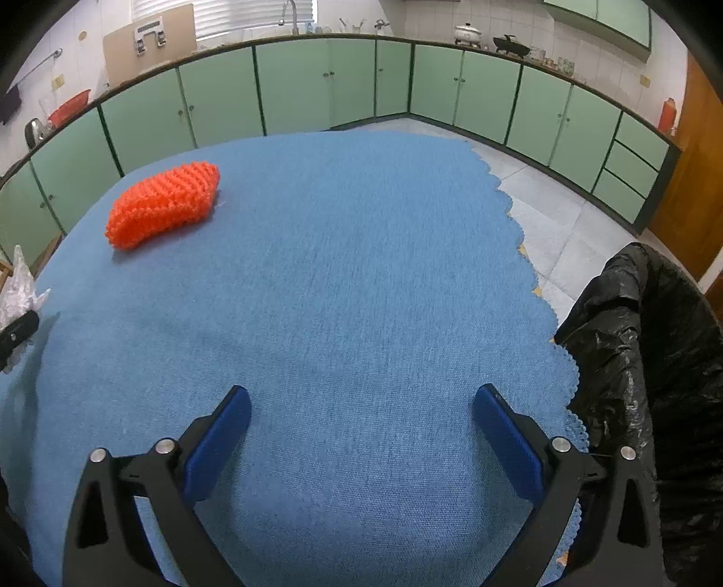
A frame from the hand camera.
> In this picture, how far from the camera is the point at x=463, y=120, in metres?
That's 1.664m.
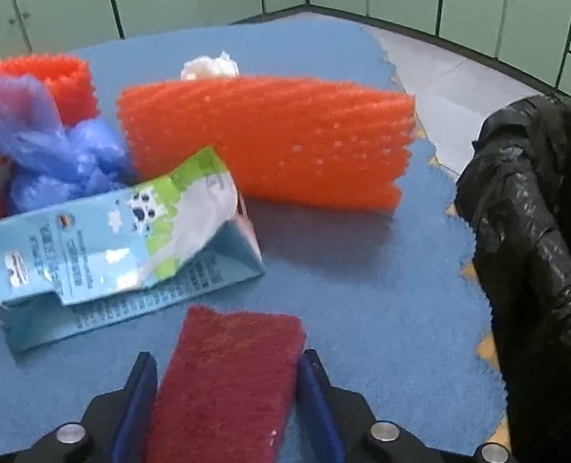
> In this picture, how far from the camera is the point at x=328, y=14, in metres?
That's 2.194m.
